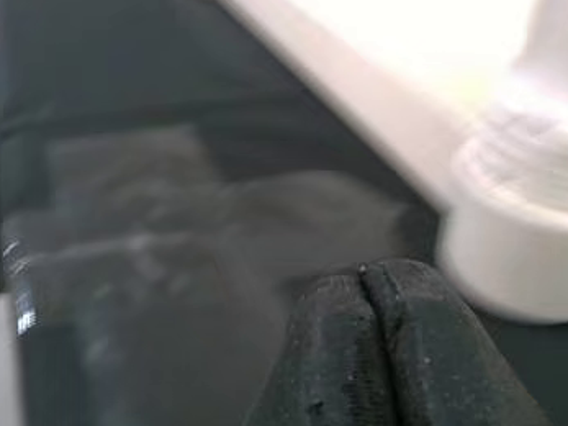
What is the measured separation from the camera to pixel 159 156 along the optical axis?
10.52 inches

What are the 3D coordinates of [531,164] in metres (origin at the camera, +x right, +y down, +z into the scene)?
(0.069, -0.013, 0.183)

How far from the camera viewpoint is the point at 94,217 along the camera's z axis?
231 millimetres

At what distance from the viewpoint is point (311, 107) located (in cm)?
30.6

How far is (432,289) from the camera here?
8.1 centimetres

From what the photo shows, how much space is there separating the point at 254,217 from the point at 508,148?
0.091 metres

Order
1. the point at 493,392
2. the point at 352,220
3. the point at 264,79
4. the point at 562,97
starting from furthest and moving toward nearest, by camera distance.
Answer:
the point at 264,79
the point at 352,220
the point at 562,97
the point at 493,392

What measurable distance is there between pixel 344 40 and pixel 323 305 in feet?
0.759

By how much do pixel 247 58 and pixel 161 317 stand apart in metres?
0.191

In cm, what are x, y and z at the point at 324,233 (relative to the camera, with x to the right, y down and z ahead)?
(1.4, 0.7, 23.1)

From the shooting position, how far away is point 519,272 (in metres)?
0.193

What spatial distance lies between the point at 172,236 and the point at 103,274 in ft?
0.092

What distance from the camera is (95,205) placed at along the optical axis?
0.237 m

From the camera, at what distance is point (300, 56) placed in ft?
1.091

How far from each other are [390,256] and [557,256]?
5.4 centimetres

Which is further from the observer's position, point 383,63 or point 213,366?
point 383,63

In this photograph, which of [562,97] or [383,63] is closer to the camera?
[562,97]

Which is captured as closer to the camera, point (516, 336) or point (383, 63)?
point (516, 336)

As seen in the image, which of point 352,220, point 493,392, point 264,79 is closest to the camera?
point 493,392

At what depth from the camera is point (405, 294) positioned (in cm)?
8.0

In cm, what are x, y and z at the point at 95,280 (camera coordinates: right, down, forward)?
(-5.7, 2.1, 20.5)

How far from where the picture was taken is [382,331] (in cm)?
7.6
